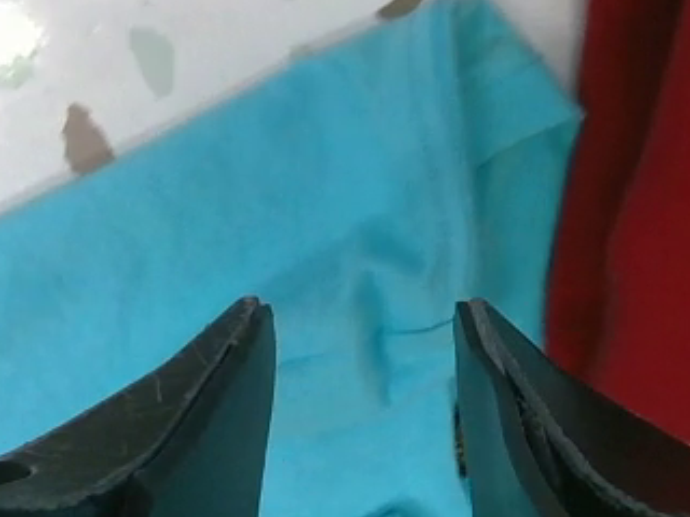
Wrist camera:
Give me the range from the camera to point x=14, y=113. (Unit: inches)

8.3 inches.

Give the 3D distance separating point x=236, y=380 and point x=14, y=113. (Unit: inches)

5.3 inches.

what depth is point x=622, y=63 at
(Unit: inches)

7.6 inches.

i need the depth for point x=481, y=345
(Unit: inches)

4.7 inches.

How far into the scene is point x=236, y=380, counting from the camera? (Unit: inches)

4.3 inches.

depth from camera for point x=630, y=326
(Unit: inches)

7.4 inches.

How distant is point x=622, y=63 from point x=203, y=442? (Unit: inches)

5.7 inches.

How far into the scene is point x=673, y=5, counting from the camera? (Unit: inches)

7.1 inches.

